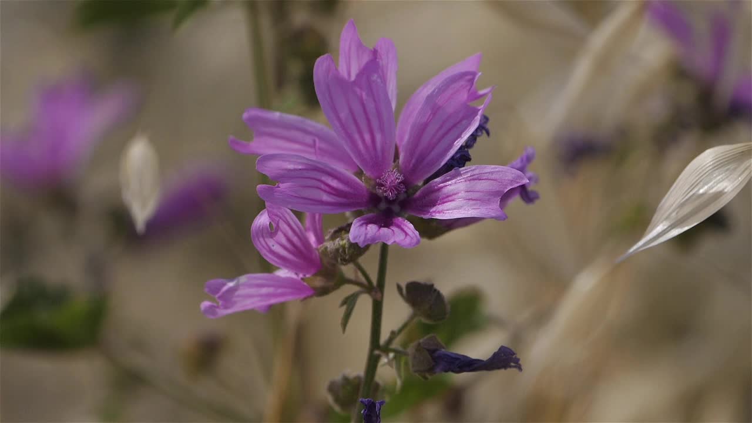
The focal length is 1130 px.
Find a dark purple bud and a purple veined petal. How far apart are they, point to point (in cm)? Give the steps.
Dark purple bud: at (456, 362), depth: about 16.2 cm
Purple veined petal: at (292, 138), depth: about 17.4 cm
Gap in the image plane: about 4.1 cm
Depth gap = 17.4 - 16.2 = 1.2 cm
Total distance = sqrt(gap in the image plane^2 + depth gap^2) = sqrt(4.1^2 + 1.2^2) = 4.3 cm
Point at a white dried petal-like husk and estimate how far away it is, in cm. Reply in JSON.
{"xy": [140, 181], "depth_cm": 21.4}
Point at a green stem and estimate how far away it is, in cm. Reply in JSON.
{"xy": [373, 331], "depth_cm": 16.8}
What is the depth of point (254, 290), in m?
0.166
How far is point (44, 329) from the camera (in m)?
0.269
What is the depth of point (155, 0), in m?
0.246
